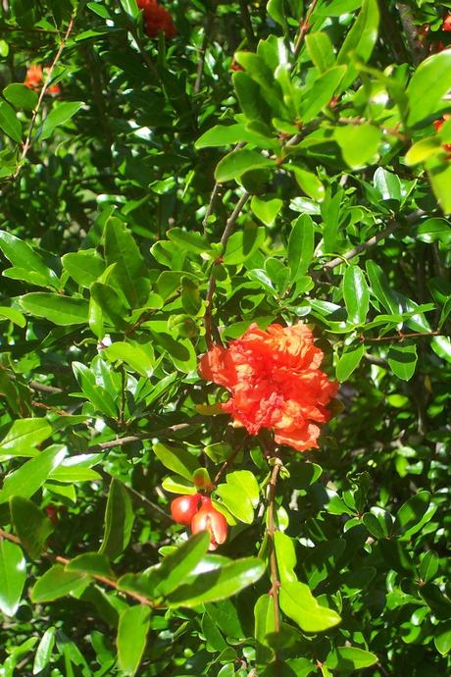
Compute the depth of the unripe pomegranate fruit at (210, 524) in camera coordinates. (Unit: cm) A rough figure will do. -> 53 centimetres or so.
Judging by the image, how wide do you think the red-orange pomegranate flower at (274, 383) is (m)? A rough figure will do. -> My estimate is 0.06 metres.
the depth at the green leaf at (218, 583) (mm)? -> 442 millimetres or so.
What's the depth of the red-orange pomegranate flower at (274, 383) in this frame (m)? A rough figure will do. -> Depth: 0.57 metres.
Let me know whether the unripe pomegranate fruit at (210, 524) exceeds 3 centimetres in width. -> no
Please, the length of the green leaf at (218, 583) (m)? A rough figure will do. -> That's around 0.04 metres.
